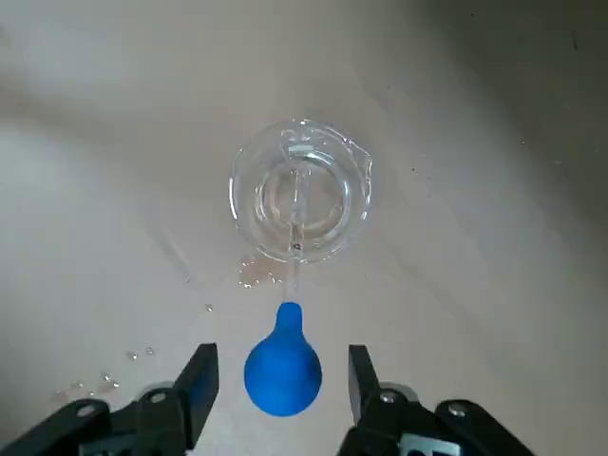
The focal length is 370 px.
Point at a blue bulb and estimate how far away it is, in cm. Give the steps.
Position in the image: (283, 375)
Edges: (258, 343), (320, 383)
Size in the image = √((320 − 258)² + (383 − 343)²) = 74 px
True size ≈ 3.1 cm
Depth = focal length × true size ÷ size in the image = 370 × 3.1 ÷ 74 = 15.5 cm
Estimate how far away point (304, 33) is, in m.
0.35
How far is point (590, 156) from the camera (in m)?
0.35
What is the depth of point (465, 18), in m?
0.34
